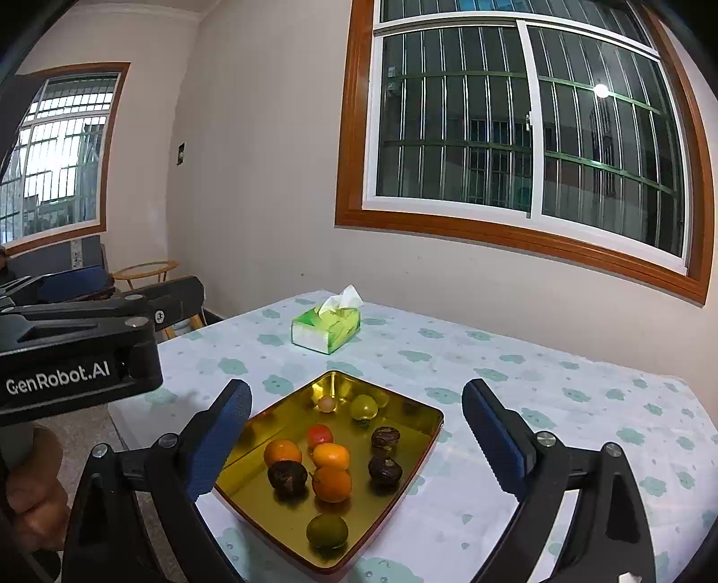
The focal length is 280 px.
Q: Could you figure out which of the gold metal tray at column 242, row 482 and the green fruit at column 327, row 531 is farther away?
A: gold metal tray
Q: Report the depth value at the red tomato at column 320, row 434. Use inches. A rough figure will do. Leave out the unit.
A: 11
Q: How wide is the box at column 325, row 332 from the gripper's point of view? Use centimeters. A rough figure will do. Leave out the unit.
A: 8
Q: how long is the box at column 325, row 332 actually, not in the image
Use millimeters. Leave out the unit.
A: 137
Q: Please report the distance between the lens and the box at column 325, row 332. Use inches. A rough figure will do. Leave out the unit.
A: 20
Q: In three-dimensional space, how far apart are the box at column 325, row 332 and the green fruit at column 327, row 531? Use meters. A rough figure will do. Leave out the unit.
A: 0.37
